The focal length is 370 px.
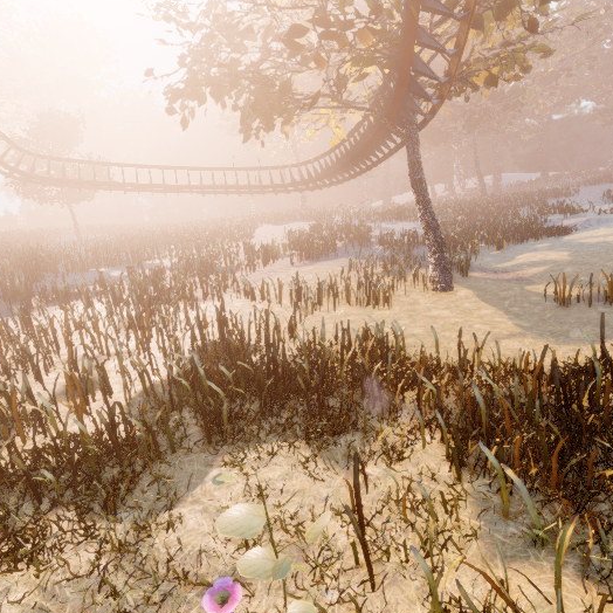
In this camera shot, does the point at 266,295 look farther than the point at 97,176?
No

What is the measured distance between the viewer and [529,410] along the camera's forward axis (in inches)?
243

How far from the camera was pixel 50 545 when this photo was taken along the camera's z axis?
528 cm

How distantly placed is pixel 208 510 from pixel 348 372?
4534 mm

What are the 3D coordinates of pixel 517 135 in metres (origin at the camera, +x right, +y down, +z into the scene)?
(44.82, -36.17, 77.76)

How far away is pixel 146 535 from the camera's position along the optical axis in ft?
17.2

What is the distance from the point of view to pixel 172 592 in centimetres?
449

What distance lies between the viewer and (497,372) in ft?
25.9

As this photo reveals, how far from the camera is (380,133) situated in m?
15.8

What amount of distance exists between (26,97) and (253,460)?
6542 centimetres

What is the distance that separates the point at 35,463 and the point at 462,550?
678 cm

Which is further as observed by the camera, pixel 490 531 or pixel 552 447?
pixel 552 447

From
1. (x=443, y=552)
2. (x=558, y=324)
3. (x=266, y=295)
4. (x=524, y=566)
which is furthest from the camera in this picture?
(x=266, y=295)

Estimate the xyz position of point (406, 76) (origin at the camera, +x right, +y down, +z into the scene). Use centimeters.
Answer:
(303, -688, 1118)

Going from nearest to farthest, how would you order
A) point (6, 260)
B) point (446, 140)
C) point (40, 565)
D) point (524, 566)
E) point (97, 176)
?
point (524, 566), point (40, 565), point (6, 260), point (97, 176), point (446, 140)

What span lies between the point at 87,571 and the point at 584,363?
359 inches

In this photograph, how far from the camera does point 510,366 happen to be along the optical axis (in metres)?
8.07

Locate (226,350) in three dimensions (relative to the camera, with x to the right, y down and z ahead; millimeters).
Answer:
(-2183, 1220, 10420)

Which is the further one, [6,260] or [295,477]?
[6,260]

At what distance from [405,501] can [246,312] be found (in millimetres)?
9915

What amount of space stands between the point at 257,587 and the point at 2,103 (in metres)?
55.1

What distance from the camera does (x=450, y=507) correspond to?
5071 mm

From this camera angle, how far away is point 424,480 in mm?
5758
